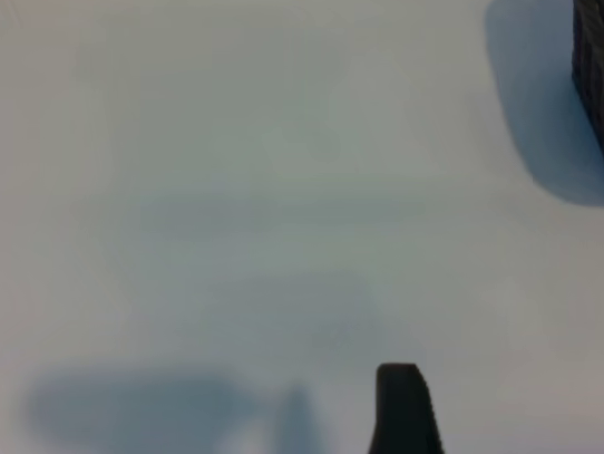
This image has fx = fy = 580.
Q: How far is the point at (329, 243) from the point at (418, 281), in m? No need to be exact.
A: roughly 0.05 m
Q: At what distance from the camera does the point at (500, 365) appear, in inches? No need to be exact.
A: roughly 10 in
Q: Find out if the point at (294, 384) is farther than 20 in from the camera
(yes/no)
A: no
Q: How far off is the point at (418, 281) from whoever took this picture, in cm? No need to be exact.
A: roughly 27 cm
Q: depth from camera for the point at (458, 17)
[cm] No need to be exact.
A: roughly 37 cm
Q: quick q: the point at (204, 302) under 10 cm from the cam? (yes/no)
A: no
